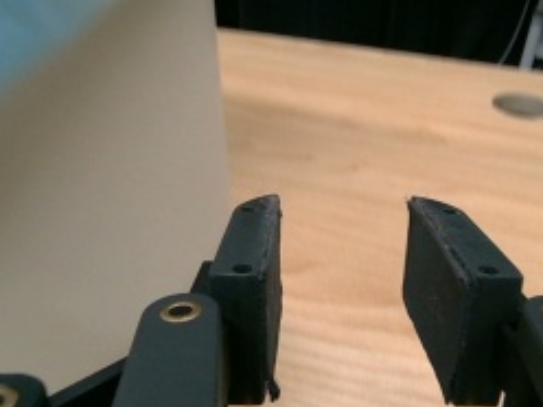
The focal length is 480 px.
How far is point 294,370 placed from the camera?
0.19m

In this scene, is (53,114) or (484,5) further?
(484,5)

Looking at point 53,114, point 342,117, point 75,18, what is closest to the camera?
point 75,18

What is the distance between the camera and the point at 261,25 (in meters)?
1.55

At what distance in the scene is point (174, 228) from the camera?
20.0cm

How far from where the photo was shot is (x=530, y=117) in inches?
14.27

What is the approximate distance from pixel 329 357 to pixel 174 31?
0.456 feet

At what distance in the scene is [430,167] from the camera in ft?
1.02

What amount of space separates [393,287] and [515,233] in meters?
0.08

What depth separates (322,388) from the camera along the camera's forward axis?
0.603ft

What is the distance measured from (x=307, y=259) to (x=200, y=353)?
18.6cm

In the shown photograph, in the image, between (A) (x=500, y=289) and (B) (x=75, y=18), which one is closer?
(A) (x=500, y=289)

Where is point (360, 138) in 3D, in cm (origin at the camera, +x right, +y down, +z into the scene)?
(6.5, -4.7, 34.8)

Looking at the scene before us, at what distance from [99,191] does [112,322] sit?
5.5cm

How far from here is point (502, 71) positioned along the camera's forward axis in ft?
1.46

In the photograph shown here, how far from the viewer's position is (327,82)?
43.9 centimetres

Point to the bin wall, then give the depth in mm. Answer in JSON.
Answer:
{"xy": [38, 230], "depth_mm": 140}

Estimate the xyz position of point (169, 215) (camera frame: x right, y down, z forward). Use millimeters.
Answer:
(-40, 5, 194)
